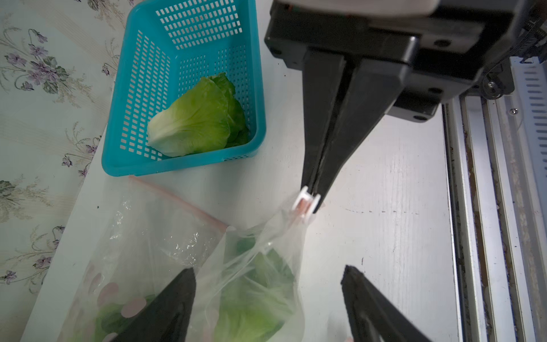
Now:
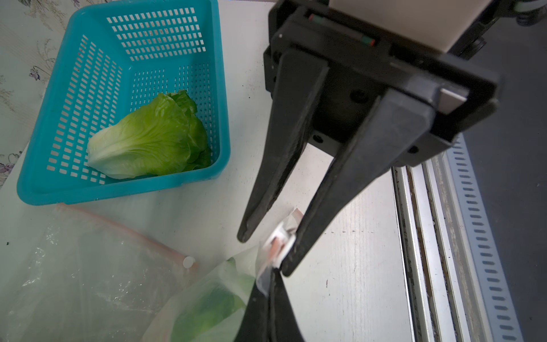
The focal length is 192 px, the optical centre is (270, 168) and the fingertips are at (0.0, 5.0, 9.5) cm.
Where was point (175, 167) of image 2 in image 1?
[217, 145]
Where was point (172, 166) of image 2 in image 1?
[215, 144]
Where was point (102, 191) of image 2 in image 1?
[161, 166]
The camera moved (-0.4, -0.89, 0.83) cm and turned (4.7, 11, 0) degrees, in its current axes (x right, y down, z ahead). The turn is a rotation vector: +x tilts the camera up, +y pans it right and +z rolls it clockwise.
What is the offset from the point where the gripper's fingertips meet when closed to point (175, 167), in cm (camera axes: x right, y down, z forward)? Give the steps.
Match in image 1: (217, 145)
Lens distortion: small
Corrected for the turn = (217, 145) rotated by (-4.7, -11, 0) degrees = (175, 160)
Disparity in y = 160 - 167 = -7 px, too small to triangulate
Depth by eye: about 27.8 cm
Right of the camera = (x - centre x) * depth / focal length = (175 - 270) * 27.8 / 192 = -13.8 cm
Down from the camera = (y - centre y) * depth / focal length = (167 - 168) * 27.8 / 192 = -0.1 cm
From the fingertips = (right, down, depth) - fingertips = (-13.8, -0.1, 27.8) - (0.0, 5.0, 9.5) = (-13.8, -5.1, 18.3) cm
Between the fingers? no
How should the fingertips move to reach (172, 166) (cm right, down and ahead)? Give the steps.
Match in image 1: (215, 144)
Lens distortion: small
Corrected for the turn = (215, 144) rotated by (-4.7, -11, 0) degrees = (173, 159)
Disparity in y = 159 - 166 = -7 px, too small to triangulate
Depth by eye: about 27.8 cm
Right of the camera = (x - centre x) * depth / focal length = (172 - 270) * 27.8 / 192 = -14.2 cm
Down from the camera = (y - centre y) * depth / focal length = (166 - 168) * 27.8 / 192 = -0.3 cm
From the fingertips = (right, down, depth) - fingertips = (-14.2, -0.3, 27.8) - (0.0, 5.0, 9.5) = (-14.2, -5.3, 18.3) cm
Between the fingers? no
